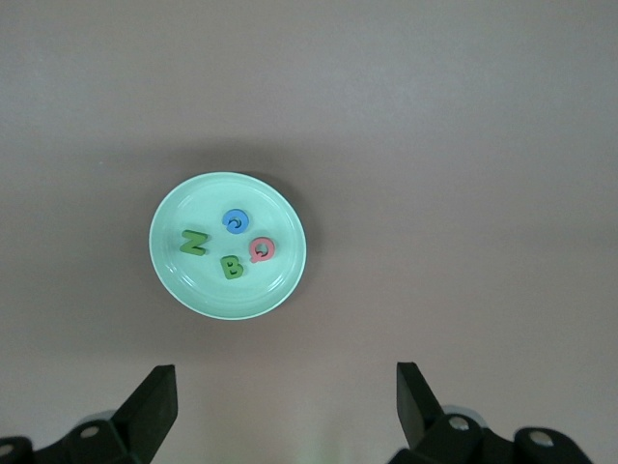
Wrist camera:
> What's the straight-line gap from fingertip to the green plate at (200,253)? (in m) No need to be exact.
From the end effector fingertips to the green plate it is 0.36 m.
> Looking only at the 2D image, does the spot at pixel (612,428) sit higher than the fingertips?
No.
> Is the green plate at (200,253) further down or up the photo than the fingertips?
The green plate at (200,253) is further up in the photo.
